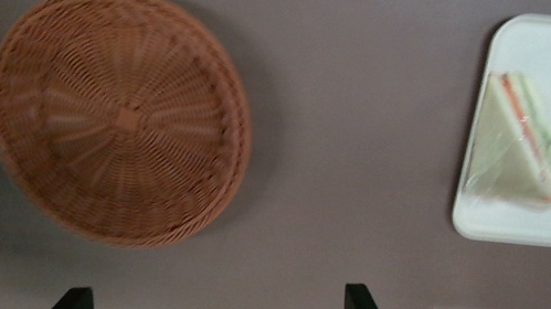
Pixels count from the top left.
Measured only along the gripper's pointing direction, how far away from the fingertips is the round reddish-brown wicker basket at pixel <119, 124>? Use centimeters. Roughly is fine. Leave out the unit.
35
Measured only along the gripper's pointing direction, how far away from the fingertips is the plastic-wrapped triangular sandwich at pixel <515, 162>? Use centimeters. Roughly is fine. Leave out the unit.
34
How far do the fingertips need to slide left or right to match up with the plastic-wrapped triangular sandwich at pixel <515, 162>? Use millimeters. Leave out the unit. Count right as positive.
+292
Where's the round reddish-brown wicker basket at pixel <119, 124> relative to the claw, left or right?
left
